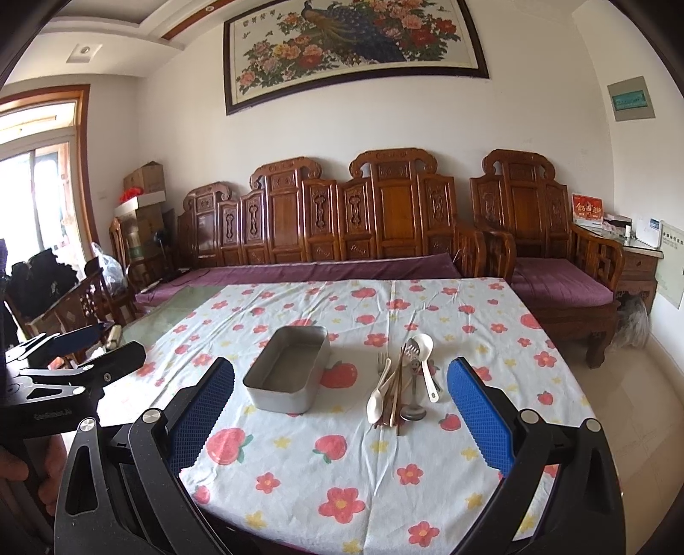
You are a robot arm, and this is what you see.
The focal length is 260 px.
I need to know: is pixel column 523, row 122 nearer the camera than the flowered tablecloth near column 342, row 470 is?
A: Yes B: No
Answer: B: No
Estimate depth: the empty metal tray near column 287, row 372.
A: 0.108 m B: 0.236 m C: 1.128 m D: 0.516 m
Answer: D: 0.516 m
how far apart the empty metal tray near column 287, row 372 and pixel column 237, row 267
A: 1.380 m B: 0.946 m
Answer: A: 1.380 m
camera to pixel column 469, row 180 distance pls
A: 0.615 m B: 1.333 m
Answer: B: 1.333 m
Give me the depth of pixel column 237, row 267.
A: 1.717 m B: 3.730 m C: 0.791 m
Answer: A: 1.717 m
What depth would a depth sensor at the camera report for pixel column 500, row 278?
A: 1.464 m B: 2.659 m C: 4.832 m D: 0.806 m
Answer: D: 0.806 m
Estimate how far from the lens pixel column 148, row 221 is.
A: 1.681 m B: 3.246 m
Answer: A: 1.681 m
